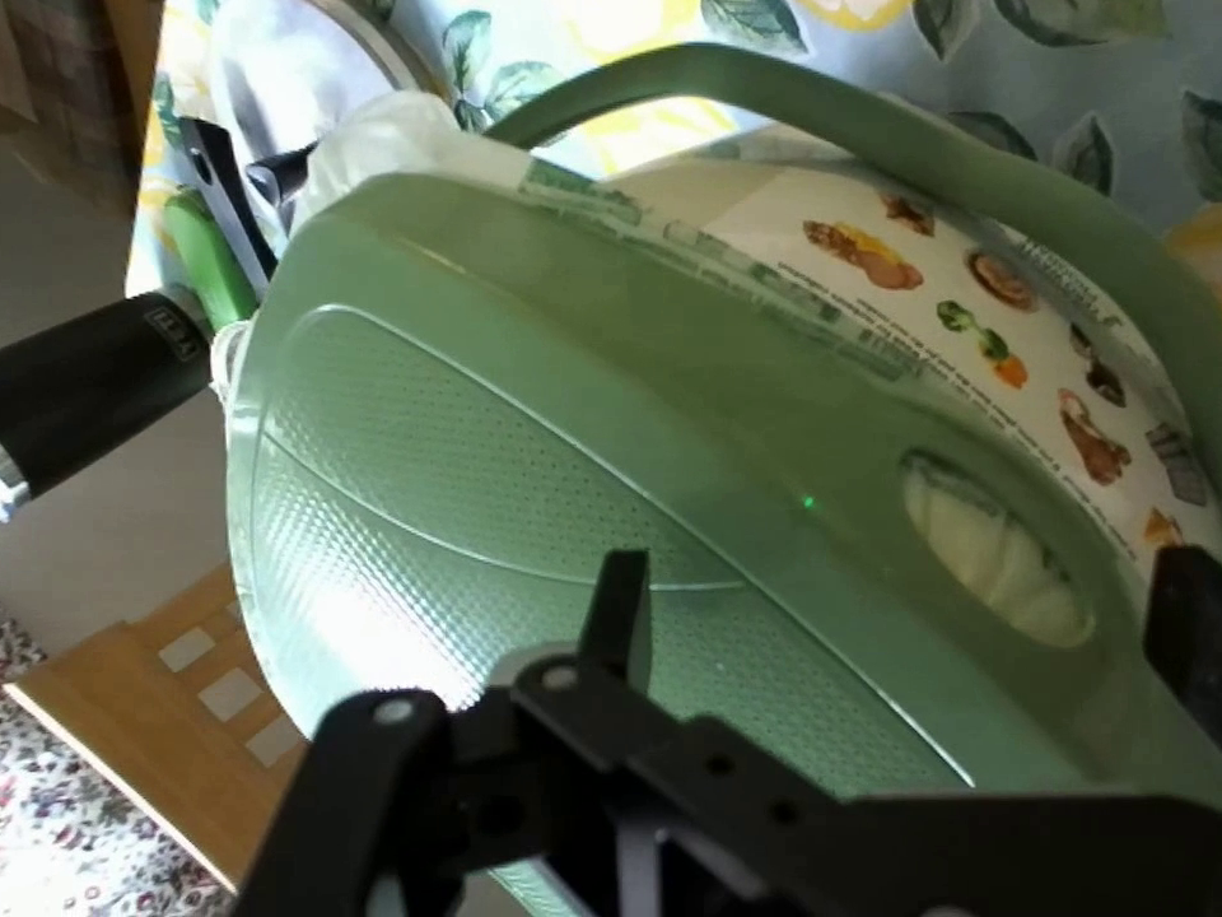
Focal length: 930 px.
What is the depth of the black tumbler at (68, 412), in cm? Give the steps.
True span ≈ 8.7 cm
Endpoints: (34, 335), (91, 463)
Span in pixels = sqrt((91 - 34)^2 + (463 - 335)^2) = 140 px
Depth = focal length * true span / span in pixels = 930 * 8.7 / 140 = 57.8 cm
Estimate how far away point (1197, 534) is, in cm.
21.6
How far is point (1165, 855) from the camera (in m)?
0.087
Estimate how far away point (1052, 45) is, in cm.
27.4
